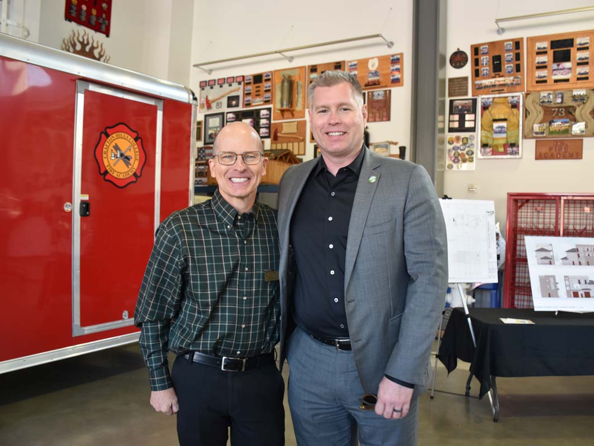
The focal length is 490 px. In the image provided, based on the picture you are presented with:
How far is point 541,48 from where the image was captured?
5.95m

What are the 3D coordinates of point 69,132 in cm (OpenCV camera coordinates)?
(-162, -64, 353)

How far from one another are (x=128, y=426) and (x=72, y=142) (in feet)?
6.61

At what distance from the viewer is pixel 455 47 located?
646cm

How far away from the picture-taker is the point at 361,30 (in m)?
7.06

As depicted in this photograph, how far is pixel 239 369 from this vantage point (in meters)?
1.75

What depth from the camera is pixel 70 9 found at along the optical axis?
6738mm

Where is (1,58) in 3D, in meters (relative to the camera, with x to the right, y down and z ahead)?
(-1.86, -1.04, 3.13)

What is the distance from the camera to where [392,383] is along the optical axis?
1.58 metres

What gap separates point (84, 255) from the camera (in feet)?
12.1

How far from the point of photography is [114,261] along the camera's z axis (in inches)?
154

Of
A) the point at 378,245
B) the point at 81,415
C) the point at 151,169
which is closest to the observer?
the point at 378,245

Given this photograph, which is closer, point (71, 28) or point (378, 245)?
point (378, 245)

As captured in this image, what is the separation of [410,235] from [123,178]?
2.94m

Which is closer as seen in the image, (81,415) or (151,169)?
(81,415)

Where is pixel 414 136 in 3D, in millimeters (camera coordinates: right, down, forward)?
(1536, -1125, 6449)

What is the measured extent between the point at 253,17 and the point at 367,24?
6.79ft

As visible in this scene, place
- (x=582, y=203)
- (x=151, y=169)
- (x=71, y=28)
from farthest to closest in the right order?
(x=71, y=28) > (x=582, y=203) > (x=151, y=169)

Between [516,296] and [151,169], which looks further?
[516,296]

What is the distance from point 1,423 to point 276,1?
679 centimetres

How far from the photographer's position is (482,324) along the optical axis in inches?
140

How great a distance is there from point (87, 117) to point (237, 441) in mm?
2753

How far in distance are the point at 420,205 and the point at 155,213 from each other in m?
3.05
